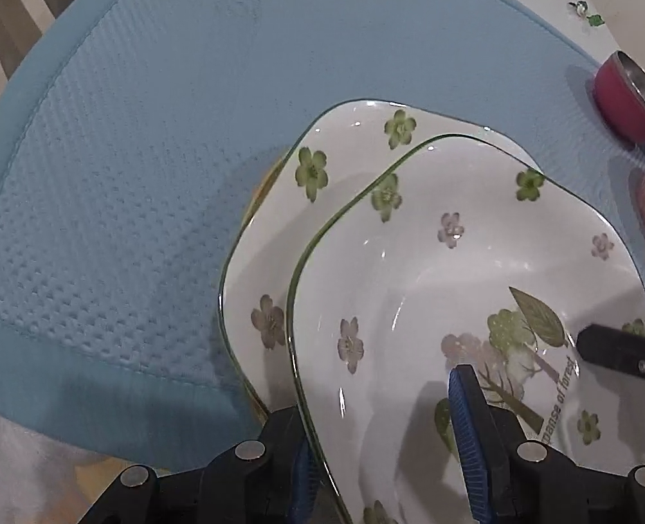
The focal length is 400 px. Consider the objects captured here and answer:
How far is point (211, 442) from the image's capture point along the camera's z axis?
129 millimetres

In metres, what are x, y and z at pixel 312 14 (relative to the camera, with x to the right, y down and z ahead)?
(-0.014, -0.164, 0.228)

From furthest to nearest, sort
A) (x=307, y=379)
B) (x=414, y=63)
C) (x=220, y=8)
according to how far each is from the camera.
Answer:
(x=414, y=63)
(x=220, y=8)
(x=307, y=379)

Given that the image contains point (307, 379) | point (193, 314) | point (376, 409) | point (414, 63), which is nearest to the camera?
point (307, 379)

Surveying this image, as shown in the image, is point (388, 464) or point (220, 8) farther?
point (220, 8)

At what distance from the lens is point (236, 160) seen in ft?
0.569

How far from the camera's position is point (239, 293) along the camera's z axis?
12.4 cm

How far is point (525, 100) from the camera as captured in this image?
277 mm

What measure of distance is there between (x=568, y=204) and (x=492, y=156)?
1.95 inches

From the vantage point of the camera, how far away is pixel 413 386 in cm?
13.4

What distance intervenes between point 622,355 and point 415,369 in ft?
0.273

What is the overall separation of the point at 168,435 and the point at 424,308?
0.107 metres

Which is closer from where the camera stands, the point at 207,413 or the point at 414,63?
the point at 207,413

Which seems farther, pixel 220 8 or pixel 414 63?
pixel 414 63

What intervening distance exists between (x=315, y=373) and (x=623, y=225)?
1.043 ft

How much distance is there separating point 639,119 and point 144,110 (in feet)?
1.410

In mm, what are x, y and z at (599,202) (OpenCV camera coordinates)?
(226, -53, 266)

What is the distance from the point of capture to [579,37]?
0.430 meters

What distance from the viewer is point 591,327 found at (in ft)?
0.457

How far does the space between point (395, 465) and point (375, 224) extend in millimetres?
82

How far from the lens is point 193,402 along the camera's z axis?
132mm

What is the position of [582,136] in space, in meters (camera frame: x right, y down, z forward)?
(0.234, -0.121, 0.294)

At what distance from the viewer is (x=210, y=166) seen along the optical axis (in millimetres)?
169
